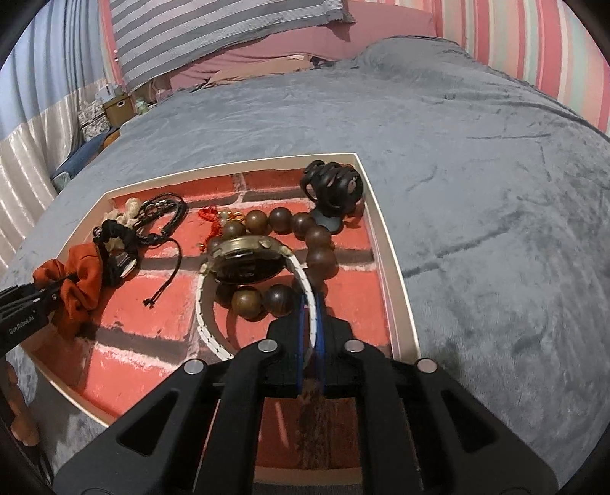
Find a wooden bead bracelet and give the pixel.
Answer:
(320, 259)

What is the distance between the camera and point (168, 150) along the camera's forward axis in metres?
0.392

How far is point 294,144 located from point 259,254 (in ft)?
0.794

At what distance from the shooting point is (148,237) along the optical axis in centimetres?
18.9

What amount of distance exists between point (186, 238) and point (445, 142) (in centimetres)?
36.9

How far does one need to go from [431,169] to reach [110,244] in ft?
1.197

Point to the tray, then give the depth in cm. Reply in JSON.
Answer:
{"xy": [385, 243], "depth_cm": 13.6}

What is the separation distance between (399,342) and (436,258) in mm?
83

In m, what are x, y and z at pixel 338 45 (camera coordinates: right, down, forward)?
(0.222, -1.311, 1.145)

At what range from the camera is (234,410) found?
0.049 meters

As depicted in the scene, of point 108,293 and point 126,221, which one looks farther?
point 126,221

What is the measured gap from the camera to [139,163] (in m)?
0.377

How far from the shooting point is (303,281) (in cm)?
11.3

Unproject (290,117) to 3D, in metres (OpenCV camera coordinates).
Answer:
(-0.028, -0.241, 0.409)

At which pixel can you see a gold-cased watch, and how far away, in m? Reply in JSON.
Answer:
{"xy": [248, 259], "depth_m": 0.116}

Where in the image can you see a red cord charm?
(209,217)

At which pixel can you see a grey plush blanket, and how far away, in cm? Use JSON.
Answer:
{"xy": [476, 190], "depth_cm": 20.4}

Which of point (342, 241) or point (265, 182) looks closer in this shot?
point (342, 241)

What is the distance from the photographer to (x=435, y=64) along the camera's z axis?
0.532m

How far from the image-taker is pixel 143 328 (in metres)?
0.134

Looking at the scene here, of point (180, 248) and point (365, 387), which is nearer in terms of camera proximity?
point (365, 387)

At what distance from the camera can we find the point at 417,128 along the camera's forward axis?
1.109 feet
